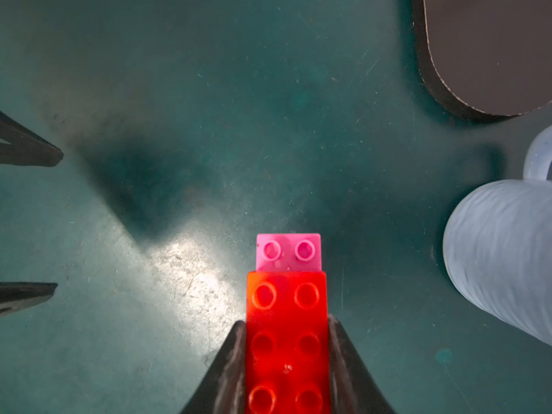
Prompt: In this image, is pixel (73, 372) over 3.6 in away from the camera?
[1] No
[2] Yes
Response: 2

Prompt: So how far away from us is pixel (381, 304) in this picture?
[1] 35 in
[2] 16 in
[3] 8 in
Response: 3

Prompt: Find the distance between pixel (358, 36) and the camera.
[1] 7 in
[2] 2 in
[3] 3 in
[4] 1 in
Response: 1

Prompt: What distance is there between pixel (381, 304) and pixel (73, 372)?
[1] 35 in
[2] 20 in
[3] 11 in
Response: 3

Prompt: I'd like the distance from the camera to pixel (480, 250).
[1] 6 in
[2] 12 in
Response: 1

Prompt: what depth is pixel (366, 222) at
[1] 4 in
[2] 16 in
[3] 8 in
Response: 3

